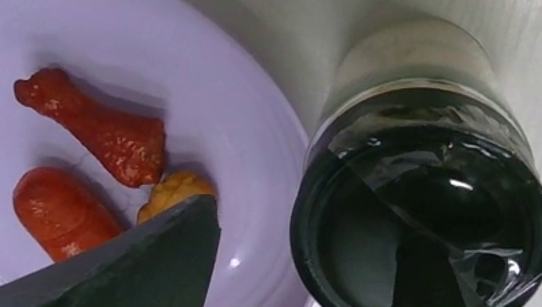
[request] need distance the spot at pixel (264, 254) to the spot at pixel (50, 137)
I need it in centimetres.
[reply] approximately 10.2 cm
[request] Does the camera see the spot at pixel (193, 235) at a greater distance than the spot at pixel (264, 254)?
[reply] no
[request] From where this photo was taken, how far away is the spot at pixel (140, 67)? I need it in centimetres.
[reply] approximately 24.5 cm
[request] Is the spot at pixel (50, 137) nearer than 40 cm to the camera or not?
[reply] yes
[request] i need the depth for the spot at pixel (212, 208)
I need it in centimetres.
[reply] approximately 15.3 cm
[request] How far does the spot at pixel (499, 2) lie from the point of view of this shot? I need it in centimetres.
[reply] approximately 20.9 cm
